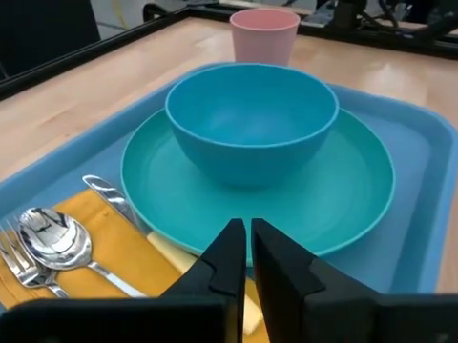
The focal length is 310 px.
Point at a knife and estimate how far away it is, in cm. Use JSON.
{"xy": [113, 195], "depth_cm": 30.0}
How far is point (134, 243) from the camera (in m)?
0.259
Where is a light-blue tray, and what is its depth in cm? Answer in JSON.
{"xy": [442, 143], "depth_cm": 33.0}
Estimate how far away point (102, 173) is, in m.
0.333
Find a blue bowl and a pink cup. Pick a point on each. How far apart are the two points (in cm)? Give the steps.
Blue bowl: at (251, 114), depth ~ 33.6 cm
Pink cup: at (264, 33), depth ~ 35.1 cm
Offset in the image plane ~ 9.7 cm
Depth offset = 35.1 - 33.6 = 1.5 cm
Distance = sqrt(offset in the image plane**2 + depth offset**2) = sqrt(9.7**2 + 1.5**2) = 9.8 cm
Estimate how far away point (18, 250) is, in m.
0.245
